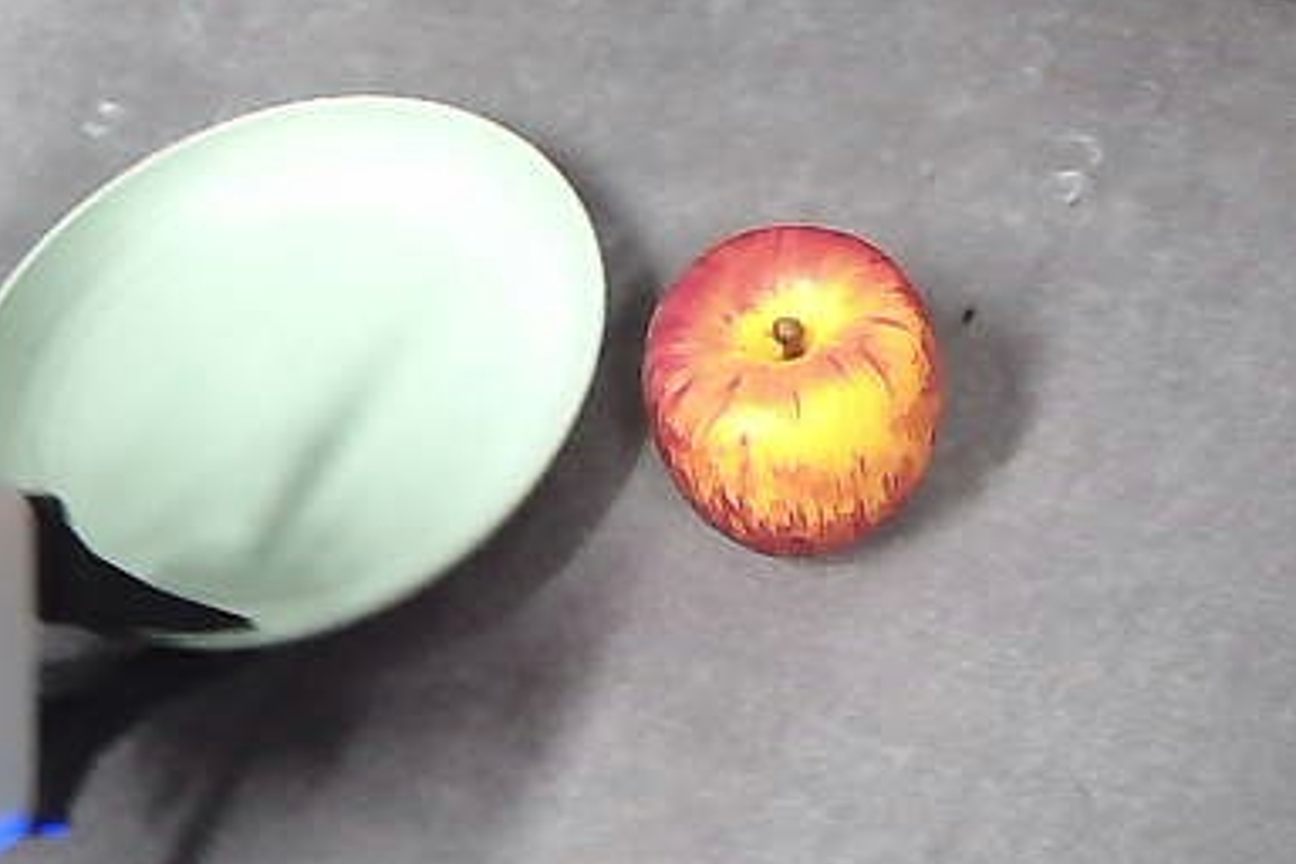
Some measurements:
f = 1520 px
Hit the plate at 312,342 from its left side, as seen in the image: would it move toward the picture's middle?
yes

If this photo were flipped left to right, which half would the plate at 312,342 appear in, left or right?
right

